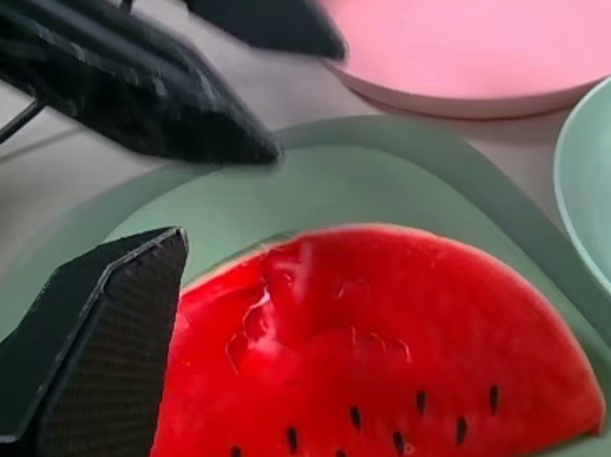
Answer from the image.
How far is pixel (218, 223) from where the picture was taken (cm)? approx. 26.8 cm
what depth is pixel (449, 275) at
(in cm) approx. 17.9 cm
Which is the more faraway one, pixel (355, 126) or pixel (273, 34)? pixel (355, 126)
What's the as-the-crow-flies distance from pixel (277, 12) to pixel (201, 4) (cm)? approx. 2.4 cm
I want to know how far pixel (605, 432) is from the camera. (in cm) approx. 18.7 cm
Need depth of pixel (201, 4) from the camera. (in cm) approx. 20.5 cm
